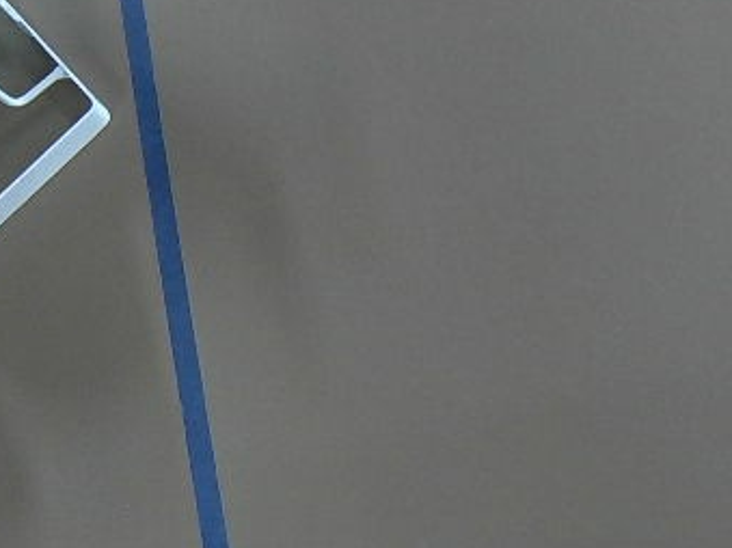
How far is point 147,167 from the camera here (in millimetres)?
421

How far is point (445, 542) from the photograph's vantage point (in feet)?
1.19

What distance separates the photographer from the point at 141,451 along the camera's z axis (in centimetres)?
39.2

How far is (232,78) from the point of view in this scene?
424 mm

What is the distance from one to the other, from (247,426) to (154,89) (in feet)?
0.48

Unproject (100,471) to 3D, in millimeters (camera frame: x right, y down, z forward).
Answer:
(-103, 77, 393)

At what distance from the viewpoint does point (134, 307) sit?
1.336 ft

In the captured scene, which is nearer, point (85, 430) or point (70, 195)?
point (85, 430)

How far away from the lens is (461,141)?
1.311 ft

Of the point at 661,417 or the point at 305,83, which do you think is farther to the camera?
the point at 305,83

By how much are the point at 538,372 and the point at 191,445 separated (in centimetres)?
13.7

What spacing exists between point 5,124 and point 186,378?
0.14 m

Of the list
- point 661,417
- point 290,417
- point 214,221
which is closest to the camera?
point 661,417

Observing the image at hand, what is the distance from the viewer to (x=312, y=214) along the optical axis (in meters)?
0.40

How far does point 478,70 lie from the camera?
1.331 feet

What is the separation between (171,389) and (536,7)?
21.0 centimetres

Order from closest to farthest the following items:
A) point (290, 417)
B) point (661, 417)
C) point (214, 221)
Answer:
point (661, 417) < point (290, 417) < point (214, 221)

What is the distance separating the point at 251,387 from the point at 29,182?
0.426ft

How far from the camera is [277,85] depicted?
0.42 metres

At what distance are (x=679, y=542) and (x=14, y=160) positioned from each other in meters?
0.31

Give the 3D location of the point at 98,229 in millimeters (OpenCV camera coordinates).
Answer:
(-109, -18, 418)

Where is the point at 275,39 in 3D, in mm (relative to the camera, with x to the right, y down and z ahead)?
(-37, -96, 425)

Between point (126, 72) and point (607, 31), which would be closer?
point (607, 31)
